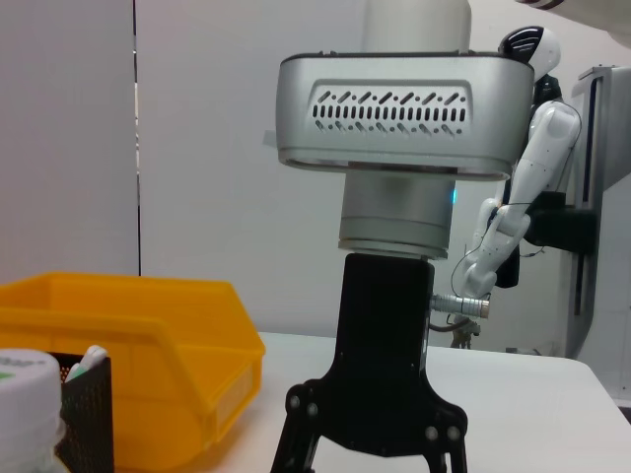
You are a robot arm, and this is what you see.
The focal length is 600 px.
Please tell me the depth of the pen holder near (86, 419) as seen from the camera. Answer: Around 34.3 cm.
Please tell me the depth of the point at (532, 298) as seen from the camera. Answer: Around 243.1 cm.
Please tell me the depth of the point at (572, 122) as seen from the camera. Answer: Around 176.7 cm.
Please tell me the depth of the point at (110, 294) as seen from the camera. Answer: Around 56.8 cm.
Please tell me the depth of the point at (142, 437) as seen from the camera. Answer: Around 44.0 cm.
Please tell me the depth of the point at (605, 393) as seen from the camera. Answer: Around 62.4 cm.
